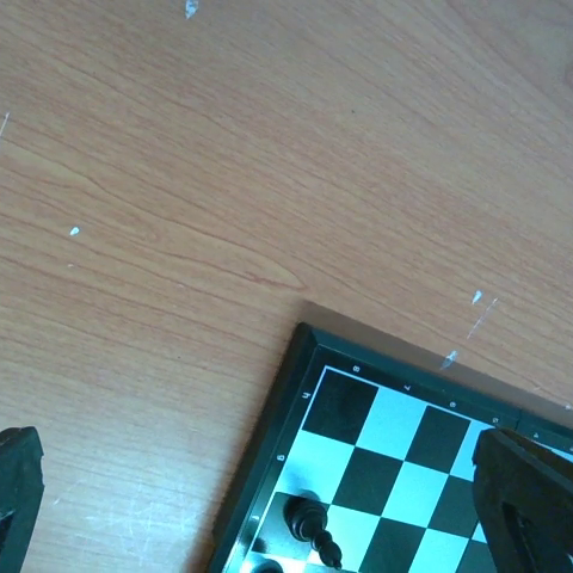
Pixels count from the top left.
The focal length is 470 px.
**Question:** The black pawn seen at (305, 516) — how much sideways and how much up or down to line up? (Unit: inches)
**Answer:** right by 0.9 in; down by 4.6 in

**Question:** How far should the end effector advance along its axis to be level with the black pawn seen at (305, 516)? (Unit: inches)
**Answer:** approximately 3.2 in

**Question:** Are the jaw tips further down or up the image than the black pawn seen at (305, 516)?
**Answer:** up

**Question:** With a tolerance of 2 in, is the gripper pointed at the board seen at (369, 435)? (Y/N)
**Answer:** N

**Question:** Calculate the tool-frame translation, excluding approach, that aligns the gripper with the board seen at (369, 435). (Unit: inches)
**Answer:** right by 2.2 in; down by 3.6 in

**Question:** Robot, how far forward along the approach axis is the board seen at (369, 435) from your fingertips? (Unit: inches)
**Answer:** approximately 4.3 in

